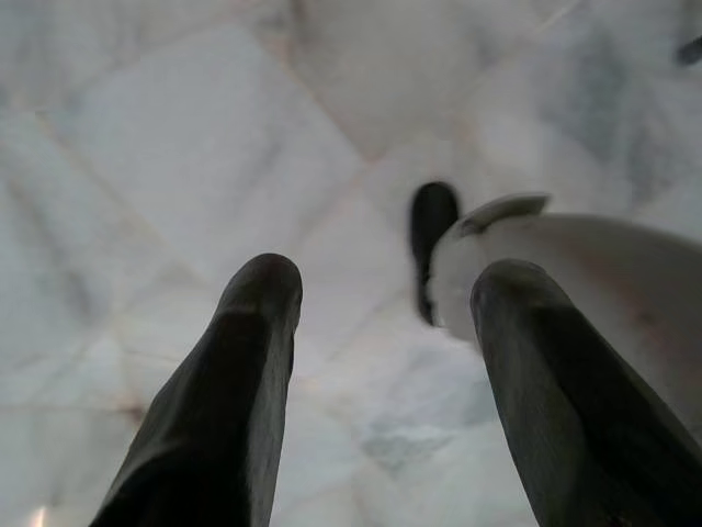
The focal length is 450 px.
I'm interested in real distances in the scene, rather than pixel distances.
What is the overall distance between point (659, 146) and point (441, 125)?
29.0cm

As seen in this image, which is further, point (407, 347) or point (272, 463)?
point (407, 347)

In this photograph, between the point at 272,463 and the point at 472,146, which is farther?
the point at 472,146

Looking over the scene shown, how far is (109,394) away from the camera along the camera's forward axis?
0.66 m

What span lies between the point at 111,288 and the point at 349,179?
0.37 metres

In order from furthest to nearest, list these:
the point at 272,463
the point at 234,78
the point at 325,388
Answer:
the point at 325,388 > the point at 234,78 > the point at 272,463

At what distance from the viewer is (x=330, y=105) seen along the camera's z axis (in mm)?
584

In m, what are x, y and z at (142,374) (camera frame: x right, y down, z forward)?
(-0.309, 0.163, 0.651)

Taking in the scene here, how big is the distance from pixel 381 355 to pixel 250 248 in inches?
9.43

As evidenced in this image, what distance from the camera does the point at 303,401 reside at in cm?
65.2

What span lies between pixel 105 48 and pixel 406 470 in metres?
0.73

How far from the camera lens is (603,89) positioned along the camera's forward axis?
0.57 metres

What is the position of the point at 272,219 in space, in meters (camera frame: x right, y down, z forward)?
(-0.109, -0.062, 0.610)

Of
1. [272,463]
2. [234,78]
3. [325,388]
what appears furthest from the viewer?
[325,388]

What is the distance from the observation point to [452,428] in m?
0.65

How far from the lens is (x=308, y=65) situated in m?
0.58

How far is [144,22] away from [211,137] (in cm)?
16.7

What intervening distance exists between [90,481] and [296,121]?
62.9 cm

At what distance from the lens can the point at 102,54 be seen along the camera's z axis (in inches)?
22.83

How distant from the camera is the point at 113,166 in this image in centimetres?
60.3

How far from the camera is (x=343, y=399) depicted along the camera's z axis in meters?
0.65

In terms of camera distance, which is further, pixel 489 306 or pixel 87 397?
pixel 87 397

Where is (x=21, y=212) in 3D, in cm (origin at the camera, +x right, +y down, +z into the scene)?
(-46.1, -7.3, 61.6)
